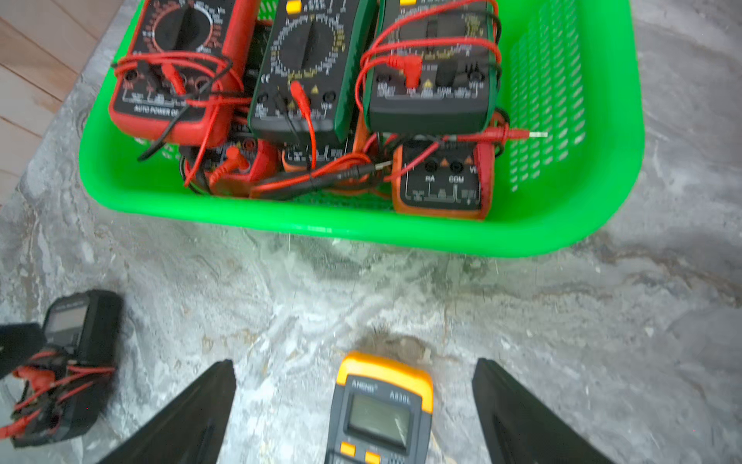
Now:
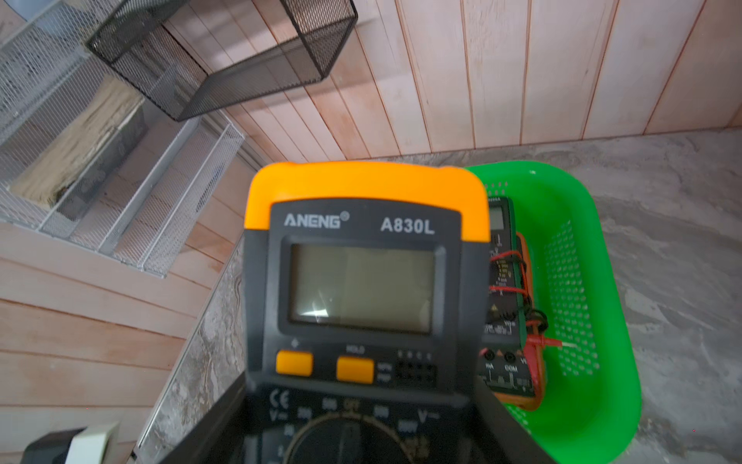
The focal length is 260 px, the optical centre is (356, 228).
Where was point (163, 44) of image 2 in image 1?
out of view
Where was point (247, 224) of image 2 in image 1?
moved
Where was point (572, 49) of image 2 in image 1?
out of view
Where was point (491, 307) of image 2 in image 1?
[452, 65]
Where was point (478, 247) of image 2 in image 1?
moved
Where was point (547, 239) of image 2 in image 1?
[519, 34]
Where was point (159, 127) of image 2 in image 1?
out of view
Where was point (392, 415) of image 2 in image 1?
moved
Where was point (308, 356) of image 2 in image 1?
moved
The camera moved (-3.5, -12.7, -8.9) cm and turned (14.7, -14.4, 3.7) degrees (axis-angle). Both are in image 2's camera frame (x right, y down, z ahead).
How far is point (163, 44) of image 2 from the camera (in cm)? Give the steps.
In image 1: out of view, so can't triangulate
Depth: about 42.1 cm
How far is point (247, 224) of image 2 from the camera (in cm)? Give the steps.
In image 1: it moved, so can't triangulate
Depth: about 7.1 cm
